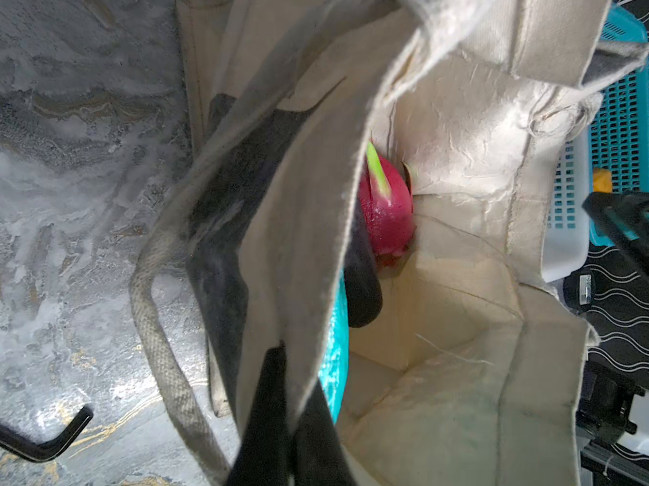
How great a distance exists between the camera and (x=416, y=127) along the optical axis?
0.966 ft

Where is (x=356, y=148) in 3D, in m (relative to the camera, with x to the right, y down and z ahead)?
(0.007, -0.019, 0.070)

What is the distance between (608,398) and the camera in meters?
0.458

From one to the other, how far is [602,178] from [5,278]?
0.855 metres

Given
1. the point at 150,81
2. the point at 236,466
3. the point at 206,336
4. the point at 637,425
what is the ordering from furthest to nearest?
the point at 637,425 → the point at 206,336 → the point at 150,81 → the point at 236,466

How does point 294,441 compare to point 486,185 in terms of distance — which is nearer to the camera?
point 294,441

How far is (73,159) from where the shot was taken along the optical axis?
0.766ft

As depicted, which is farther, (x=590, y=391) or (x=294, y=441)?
(x=590, y=391)

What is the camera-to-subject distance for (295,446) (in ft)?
0.222

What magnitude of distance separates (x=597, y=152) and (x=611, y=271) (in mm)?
220

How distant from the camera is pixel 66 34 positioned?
0.737 ft

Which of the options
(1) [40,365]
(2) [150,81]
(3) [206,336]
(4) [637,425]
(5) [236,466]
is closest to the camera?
(5) [236,466]

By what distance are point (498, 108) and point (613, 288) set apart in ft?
2.155

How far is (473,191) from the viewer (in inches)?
12.09

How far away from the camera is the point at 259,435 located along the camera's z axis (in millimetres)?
66

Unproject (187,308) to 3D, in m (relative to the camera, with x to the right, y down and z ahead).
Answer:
(-0.125, 0.055, 0.290)

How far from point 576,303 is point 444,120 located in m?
0.619

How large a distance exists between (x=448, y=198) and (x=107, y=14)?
33.2 centimetres

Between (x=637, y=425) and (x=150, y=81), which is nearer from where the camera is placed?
(x=150, y=81)

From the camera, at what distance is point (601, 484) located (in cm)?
76.4

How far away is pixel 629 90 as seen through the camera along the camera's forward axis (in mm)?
629

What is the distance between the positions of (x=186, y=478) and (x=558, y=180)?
59.7 cm

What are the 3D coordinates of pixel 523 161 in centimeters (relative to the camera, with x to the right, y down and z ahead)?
(16.3, -6.4, 27.8)
